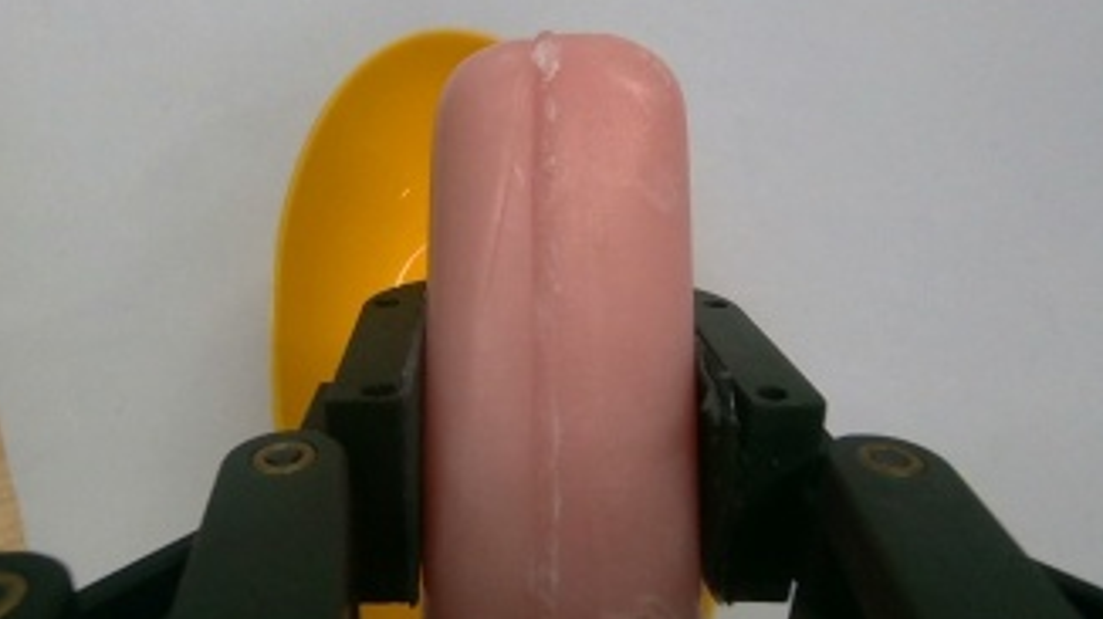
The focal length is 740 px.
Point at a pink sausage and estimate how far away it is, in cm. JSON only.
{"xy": [559, 424], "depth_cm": 6.7}
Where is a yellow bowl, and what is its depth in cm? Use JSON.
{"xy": [356, 214], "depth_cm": 14.3}
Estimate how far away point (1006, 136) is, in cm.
19.7
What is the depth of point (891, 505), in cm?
6.5
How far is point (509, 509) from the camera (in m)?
0.07
